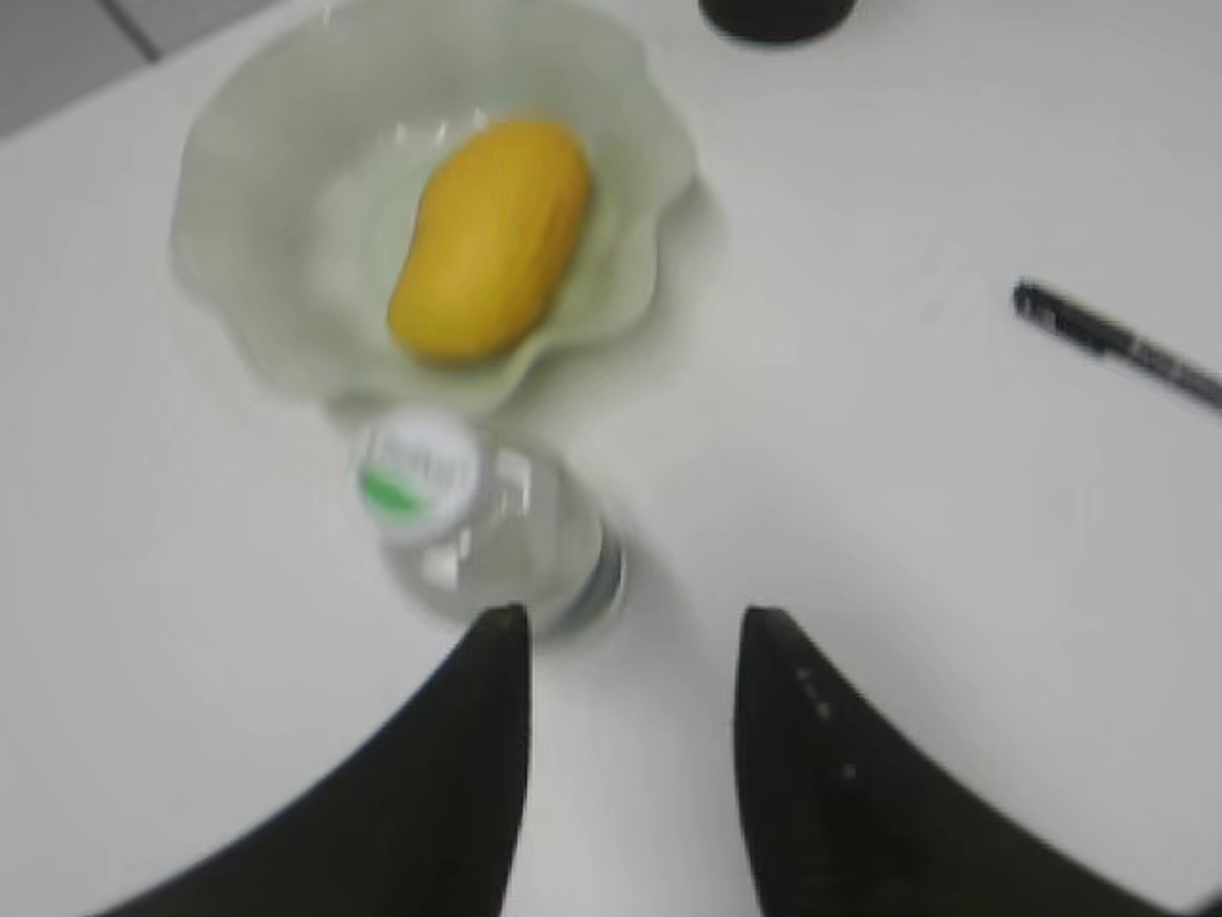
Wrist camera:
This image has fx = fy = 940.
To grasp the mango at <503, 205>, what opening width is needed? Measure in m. 0.061 metres
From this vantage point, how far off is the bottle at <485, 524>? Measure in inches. 8.8 inches
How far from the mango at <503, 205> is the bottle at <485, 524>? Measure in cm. 17.6 centimetres
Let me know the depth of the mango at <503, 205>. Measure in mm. 363 millimetres
